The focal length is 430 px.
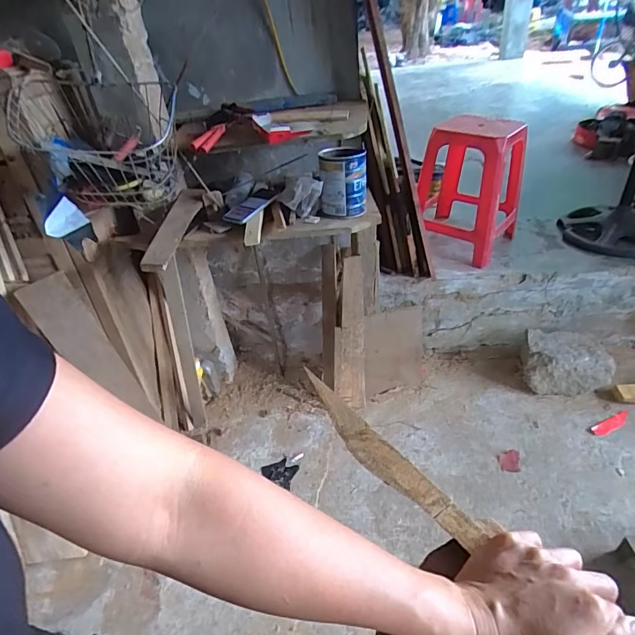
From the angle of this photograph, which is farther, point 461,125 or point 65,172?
point 461,125

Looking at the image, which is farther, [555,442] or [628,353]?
[628,353]

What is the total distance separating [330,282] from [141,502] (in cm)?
147.2

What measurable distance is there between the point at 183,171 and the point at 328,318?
0.67 m

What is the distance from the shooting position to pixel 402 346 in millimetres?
1553

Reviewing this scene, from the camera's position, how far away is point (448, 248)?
5.594 feet

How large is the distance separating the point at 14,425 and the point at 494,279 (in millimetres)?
1609

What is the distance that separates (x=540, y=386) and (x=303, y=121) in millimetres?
1206

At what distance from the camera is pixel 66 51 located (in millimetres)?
1040

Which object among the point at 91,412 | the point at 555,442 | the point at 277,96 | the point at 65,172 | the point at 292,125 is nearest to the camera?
the point at 91,412

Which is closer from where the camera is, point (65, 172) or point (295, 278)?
point (65, 172)

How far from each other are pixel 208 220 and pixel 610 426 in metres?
1.45

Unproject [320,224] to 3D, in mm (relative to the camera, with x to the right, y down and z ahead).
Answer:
(8, -247, 1149)

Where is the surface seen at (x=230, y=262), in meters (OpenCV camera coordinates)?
(-0.325, -0.205, 1.610)

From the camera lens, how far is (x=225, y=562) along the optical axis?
24.4cm

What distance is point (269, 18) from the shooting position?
1.12 m

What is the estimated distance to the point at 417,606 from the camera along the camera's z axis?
277mm

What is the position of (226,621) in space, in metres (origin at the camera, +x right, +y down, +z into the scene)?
(-0.230, 0.772, 1.099)

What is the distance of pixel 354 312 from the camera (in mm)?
1460

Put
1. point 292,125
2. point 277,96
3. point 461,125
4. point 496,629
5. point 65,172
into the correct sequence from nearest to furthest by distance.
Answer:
point 496,629
point 65,172
point 292,125
point 277,96
point 461,125

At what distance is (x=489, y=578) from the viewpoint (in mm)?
319

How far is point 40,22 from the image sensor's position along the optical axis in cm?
105.1

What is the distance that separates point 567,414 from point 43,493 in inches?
64.82
